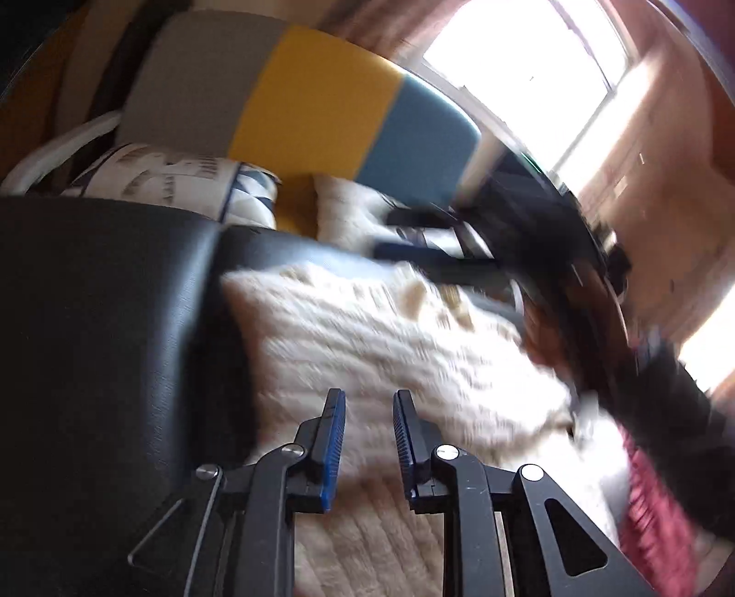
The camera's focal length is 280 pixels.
**What's the distance to the cream knit sweater at x=368, y=335 from the camera position in cm? A rough figure will do.**
I'd estimate 20 cm.

**What distance separates point x=534, y=107 from the camera in cm? A rough figure will do.**
Approximately 95 cm.

**how far between the cream knit sweater at x=368, y=335 and point x=191, y=449
Measure in cm. A rough figure will do.**
Roughly 14 cm in a straight line.

**Depth of point x=173, y=378 from the viewer in cm? A rough figure will do.**
Around 16 cm.

**Tell me the distance from the camera to point x=374, y=349. Measure in cm. A rough figure will do.**
Close to 19 cm.

**closest to cam between point x=514, y=135 and point x=191, y=449?**
Looks like point x=191, y=449.

**distance camera point x=165, y=424
Measure in cm. A rough figure will do.**
Around 14 cm.

**Estimate the distance between the camera and point x=500, y=128. Measure in cm. A rough figure will do.**
It's roughly 103 cm from the lens.

